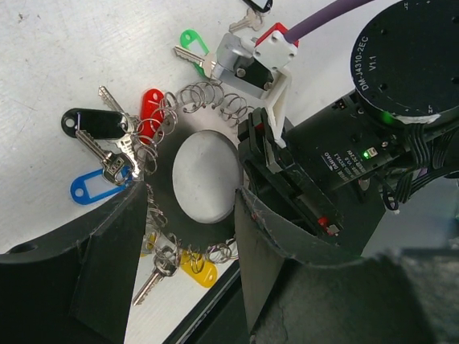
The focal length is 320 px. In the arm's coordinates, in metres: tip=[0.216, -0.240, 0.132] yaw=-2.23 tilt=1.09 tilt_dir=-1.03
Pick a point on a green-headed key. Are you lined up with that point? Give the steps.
Green-headed key: pixel (193, 41)
Where the gripper would land, going straight down: (108, 186)
Offset right in the picture ≈ 0.073 m
Offset up in the picture ≈ 0.135 m
Picture right, in the arm's axes = (cos(yaw), sin(yaw)) = (cos(-2.23), sin(-2.23)) = (-0.612, -0.790)
Picture up, in the arm's axes = (-sin(yaw), cos(yaw)) = (0.790, -0.612)
Move = offset right · picture right + offset up · picture up = 0.073 · (-0.612, -0.790) + 0.135 · (0.790, -0.612) = (0.062, -0.140) m
New position = tip + move = (0.216, -0.240) + (0.062, -0.140) = (0.278, -0.380) m
Distance to move = √(0.062² + (-0.140)²) = 0.153 m
Lined up (within 0.02 m)? 0.153 ≥ 0.02, so no
